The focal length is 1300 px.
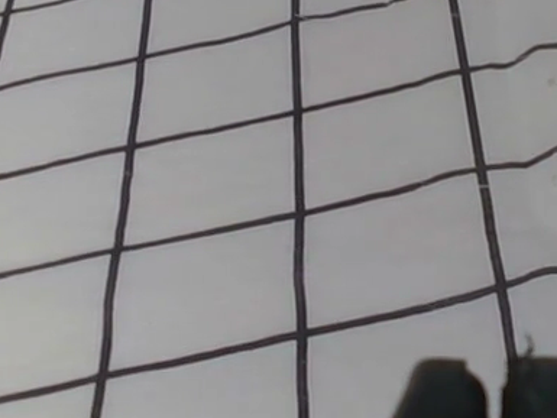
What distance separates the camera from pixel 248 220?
328 mm

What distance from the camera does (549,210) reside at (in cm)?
30.2

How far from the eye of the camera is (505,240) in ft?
0.983

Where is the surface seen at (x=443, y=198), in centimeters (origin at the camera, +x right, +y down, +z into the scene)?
(4.0, -0.2, 31.4)

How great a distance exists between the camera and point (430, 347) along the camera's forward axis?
28.5 cm

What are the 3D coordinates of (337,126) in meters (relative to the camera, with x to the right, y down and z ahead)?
(0.015, -0.022, 0.343)

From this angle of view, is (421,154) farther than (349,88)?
No

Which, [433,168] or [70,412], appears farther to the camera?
[433,168]

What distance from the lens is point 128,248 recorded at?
1.093 ft

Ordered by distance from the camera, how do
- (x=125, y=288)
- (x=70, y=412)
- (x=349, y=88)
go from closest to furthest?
(x=70, y=412), (x=125, y=288), (x=349, y=88)

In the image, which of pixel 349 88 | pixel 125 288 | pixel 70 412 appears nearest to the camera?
pixel 70 412

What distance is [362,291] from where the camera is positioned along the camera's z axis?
301 millimetres

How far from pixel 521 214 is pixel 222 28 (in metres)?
0.124

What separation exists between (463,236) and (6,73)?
0.162 meters

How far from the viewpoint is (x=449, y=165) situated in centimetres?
32.2

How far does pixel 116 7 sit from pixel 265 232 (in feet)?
0.389

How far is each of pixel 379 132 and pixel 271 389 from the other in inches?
3.17

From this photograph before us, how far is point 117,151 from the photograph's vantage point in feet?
1.182

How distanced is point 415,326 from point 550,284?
3.1 centimetres

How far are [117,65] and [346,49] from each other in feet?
0.227

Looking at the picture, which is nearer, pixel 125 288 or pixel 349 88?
pixel 125 288

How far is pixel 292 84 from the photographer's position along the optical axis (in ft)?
1.182

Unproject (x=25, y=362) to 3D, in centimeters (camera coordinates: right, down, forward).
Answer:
(-5.7, 3.5, 31.6)
